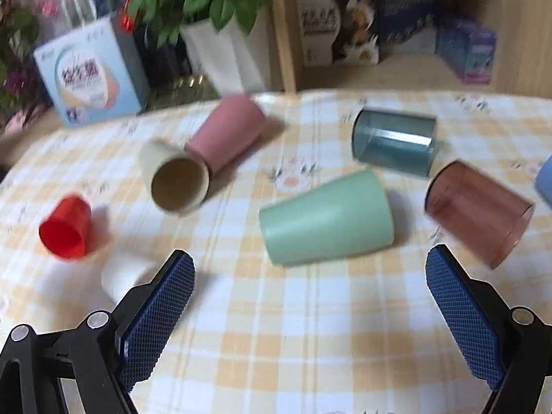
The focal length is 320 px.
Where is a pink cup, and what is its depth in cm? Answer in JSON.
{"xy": [237, 122], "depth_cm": 38.7}
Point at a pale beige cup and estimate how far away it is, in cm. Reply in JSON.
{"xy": [174, 175], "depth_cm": 34.7}
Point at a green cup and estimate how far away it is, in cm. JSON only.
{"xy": [341, 219], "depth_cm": 24.4}
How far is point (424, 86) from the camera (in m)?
0.581
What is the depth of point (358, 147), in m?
0.353
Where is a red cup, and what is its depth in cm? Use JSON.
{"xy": [64, 232], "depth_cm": 30.1}
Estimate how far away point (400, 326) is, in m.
0.221
